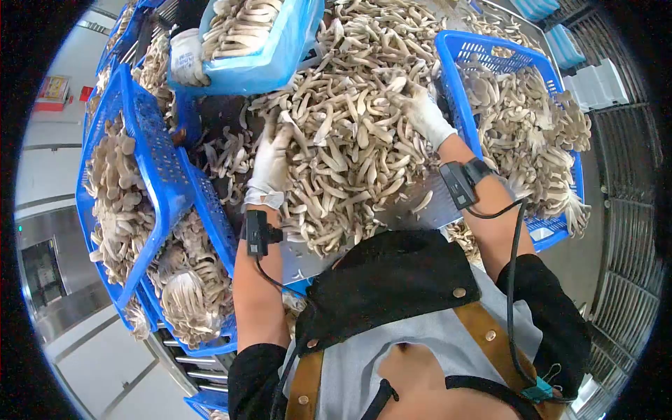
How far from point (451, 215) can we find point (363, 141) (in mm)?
314

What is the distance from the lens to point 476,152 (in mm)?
359

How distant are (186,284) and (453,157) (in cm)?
65.8

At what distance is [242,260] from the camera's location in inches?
12.47

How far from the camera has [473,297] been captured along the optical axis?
0.611ft

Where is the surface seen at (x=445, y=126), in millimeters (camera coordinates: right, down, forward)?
(171, -151, 307)

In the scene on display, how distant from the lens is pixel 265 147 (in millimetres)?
341

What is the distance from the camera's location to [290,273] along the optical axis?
0.61m

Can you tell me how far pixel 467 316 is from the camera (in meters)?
0.17

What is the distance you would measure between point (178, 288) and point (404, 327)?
0.54 metres

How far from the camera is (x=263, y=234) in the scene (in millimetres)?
317

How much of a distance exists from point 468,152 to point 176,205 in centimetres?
55.4

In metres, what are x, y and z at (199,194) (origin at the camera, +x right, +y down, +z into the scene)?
(-0.344, -0.052, 0.429)

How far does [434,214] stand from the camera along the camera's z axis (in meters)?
0.56

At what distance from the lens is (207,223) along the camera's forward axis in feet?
1.41

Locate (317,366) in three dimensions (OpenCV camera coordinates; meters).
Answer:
(-0.027, 0.156, 0.183)
